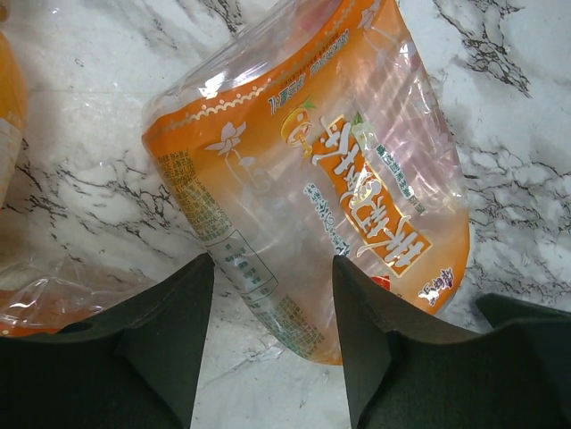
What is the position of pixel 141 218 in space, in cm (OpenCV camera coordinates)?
(-6.6, 0.0, 15.7)

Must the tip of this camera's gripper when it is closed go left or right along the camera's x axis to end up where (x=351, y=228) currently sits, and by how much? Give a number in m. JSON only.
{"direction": "right", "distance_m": 0.033}

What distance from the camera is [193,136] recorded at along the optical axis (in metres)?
0.118

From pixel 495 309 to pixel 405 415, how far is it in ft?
0.658

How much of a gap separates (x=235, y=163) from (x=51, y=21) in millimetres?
95

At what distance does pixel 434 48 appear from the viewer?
0.684 ft

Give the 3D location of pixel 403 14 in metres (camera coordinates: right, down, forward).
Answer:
(0.066, -0.117, 0.198)

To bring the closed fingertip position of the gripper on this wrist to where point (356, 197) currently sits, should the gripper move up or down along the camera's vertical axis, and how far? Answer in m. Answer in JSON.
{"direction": "up", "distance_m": 0.028}

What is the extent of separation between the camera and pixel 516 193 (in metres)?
0.246

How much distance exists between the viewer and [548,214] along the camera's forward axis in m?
0.262

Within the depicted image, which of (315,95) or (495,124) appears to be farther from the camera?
(495,124)

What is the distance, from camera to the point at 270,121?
5.08 inches

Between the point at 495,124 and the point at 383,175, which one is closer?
the point at 383,175

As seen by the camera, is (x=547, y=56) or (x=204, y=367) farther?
(x=547, y=56)

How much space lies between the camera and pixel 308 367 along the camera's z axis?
19.6 cm

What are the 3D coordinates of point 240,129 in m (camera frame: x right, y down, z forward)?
(-0.017, -0.032, 0.124)

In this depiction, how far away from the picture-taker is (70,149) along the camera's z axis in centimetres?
14.4

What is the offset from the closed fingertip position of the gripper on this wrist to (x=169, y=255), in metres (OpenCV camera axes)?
(-0.049, -0.002, 0.014)

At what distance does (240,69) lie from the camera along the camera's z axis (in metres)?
0.122

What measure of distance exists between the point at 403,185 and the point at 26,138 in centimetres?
15.7

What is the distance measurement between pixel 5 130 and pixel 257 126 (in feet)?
0.264

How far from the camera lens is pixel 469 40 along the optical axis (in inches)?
8.60

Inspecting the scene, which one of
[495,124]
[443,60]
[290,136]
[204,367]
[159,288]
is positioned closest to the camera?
[159,288]

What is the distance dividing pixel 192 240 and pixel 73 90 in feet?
0.262

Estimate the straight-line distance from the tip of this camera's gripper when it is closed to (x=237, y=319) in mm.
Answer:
47

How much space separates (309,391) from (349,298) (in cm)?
11.7

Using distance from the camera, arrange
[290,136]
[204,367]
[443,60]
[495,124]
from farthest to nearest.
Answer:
[495,124], [443,60], [204,367], [290,136]
